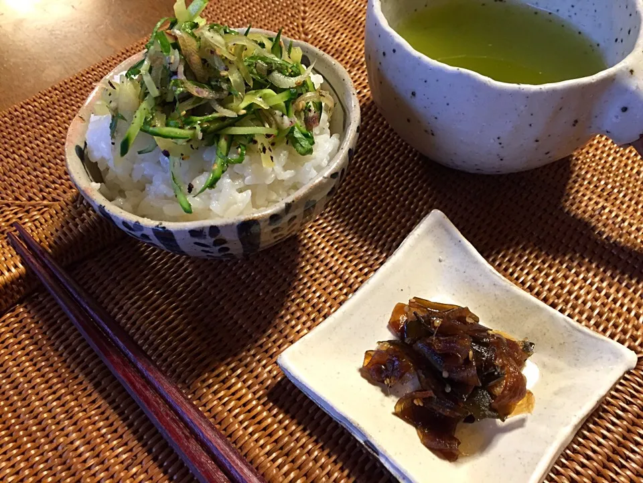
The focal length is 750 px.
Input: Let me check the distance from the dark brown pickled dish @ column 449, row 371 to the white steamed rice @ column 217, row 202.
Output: 4.2 inches
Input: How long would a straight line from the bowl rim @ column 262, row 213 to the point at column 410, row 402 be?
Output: 3.5 inches
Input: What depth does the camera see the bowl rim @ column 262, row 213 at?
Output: 10.7 inches
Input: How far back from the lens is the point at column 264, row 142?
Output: 11.4 inches
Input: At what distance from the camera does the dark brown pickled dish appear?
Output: 10.9 inches
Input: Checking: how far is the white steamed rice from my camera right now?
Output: 11.1 inches
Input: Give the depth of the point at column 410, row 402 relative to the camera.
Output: 11.0 inches
